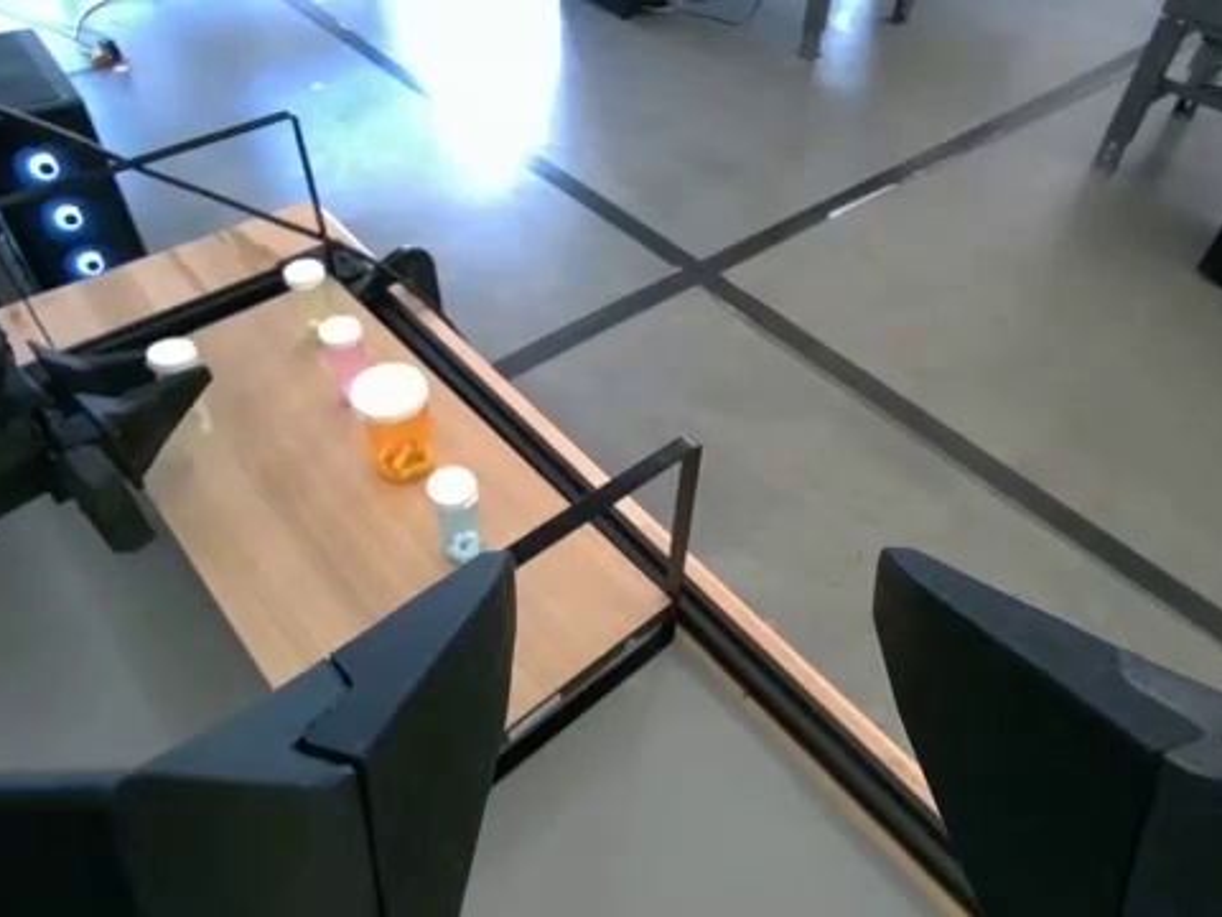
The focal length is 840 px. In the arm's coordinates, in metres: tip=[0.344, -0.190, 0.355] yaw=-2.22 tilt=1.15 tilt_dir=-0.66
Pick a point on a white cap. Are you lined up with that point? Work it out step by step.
White cap: at (390, 385)
Spot straight below the gripper: below the picture
Error right in the picture ≈ -0.152 m
Error up in the picture ≈ 0.310 m
Picture right, in the arm's axes = (cos(yaw), sin(yaw)) = (cos(-2.22), sin(-2.22)) = (-0.605, -0.797)
Picture up, in the arm's axes = (-sin(yaw), cos(yaw)) = (0.797, -0.605)
Move = error right * picture right + error up * picture up = -0.152 * (-0.605, -0.797) + 0.310 * (0.797, -0.605) = (0.339, -0.066) m
Target = tip + move = (0.344, -0.190) + (0.339, -0.066) = (0.683, -0.256) m
Distance to move = sqrt(0.339^2 + (-0.066)^2) = 0.345 m
Lined up (within 0.02 m)? 0.345 >= 0.02, so no
